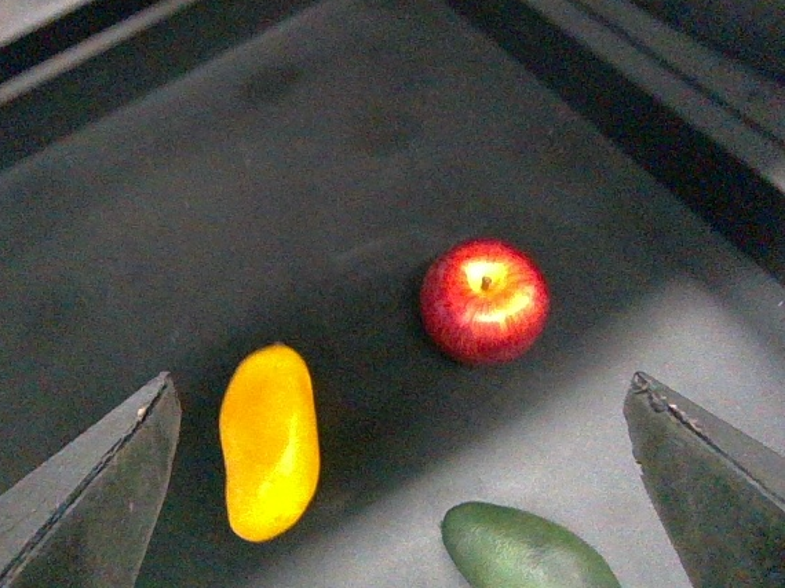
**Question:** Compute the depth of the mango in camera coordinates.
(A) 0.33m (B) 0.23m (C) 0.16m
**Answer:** (A) 0.33m

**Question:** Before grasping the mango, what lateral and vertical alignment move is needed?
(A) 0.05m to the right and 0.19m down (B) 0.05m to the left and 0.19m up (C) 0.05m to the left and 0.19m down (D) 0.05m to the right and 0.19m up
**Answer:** (C) 0.05m to the left and 0.19m down

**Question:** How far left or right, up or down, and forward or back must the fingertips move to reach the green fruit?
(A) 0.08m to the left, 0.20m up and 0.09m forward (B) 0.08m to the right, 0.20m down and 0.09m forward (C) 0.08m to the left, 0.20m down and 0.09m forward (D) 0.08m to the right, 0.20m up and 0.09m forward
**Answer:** (B) 0.08m to the right, 0.20m down and 0.09m forward

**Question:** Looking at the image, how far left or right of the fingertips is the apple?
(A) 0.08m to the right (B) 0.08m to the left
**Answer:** (A) 0.08m to the right

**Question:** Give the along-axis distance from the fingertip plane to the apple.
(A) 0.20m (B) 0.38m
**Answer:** (A) 0.20m

